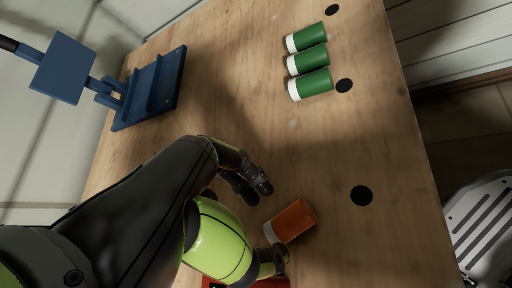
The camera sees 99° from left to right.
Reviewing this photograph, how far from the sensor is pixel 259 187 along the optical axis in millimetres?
194

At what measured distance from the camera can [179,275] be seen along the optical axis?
276 millimetres

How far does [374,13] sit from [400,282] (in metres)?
0.27

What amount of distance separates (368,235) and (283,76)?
0.21m

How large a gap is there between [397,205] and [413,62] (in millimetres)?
817

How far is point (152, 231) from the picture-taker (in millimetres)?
73

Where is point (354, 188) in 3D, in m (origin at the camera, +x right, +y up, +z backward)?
(0.091, -0.041, -0.204)

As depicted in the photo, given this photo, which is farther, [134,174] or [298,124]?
[298,124]

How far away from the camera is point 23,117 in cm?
43.4

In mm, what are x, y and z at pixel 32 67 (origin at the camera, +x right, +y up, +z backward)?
(-463, 158, -459)

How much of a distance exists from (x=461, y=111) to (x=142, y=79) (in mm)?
1164

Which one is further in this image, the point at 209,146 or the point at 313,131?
the point at 313,131

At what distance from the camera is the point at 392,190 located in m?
0.19

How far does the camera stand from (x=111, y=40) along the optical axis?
2.019 feet

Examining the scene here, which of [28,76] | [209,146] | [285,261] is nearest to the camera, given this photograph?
[209,146]

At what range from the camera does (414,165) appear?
0.611 ft

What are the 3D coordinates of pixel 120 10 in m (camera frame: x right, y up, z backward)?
(-0.380, 0.374, -0.622)

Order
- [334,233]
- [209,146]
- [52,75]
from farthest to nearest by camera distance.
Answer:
[52,75] → [334,233] → [209,146]

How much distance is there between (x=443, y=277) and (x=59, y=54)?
615 millimetres

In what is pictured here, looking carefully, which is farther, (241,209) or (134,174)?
(241,209)

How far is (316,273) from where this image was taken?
0.20 m

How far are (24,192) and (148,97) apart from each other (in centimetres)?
29.0

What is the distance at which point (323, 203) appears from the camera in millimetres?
215
